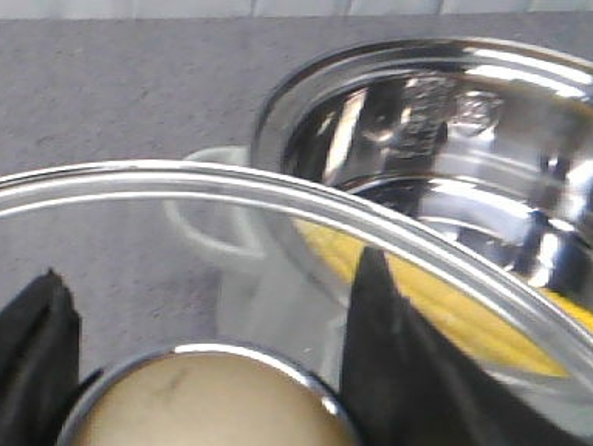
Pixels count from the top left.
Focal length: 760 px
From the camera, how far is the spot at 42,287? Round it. 11 centimeters.
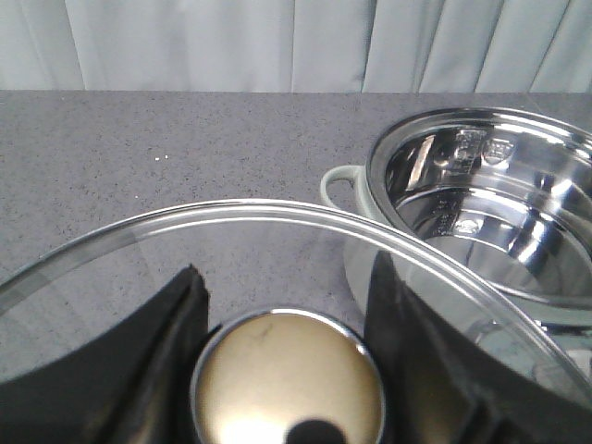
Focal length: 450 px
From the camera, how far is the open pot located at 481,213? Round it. 46 centimeters.
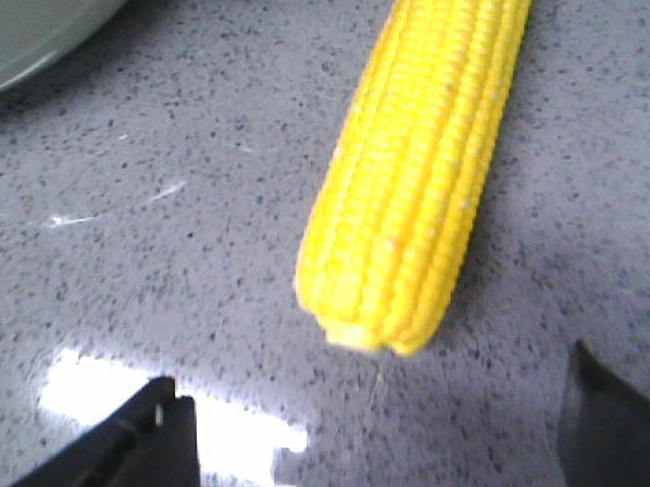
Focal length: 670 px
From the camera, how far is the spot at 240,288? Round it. 24 centimeters.
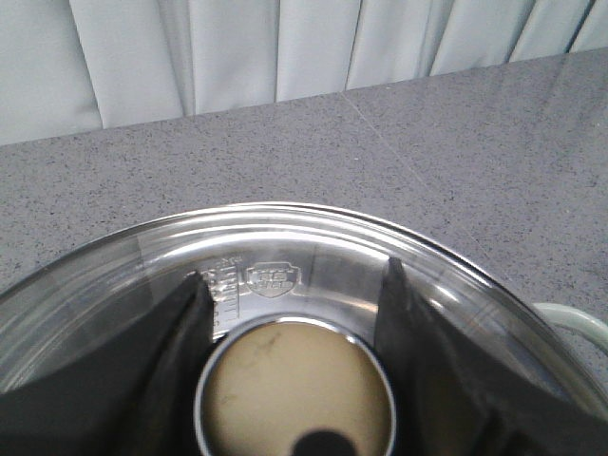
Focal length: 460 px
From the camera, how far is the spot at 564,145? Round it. 52 centimeters.
